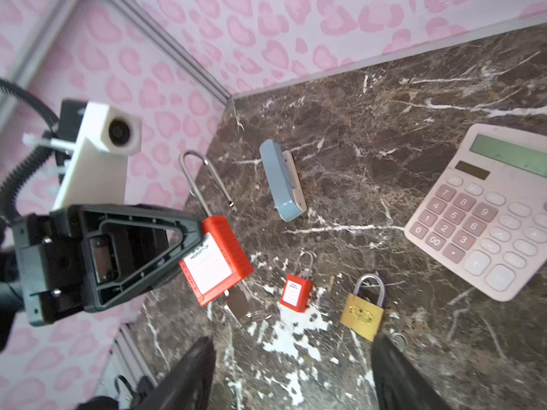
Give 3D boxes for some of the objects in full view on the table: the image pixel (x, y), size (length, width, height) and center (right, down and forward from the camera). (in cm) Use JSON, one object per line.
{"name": "blue stapler", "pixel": [280, 168], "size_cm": [14.0, 4.3, 6.4], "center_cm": [2.4, -4.0, 43.8]}

